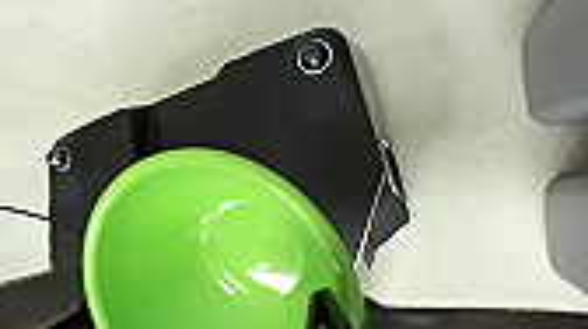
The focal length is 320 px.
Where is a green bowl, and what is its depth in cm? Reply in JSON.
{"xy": [218, 246], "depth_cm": 16.8}
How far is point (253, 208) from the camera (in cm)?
16.4
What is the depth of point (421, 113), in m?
0.696
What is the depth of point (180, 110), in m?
0.605
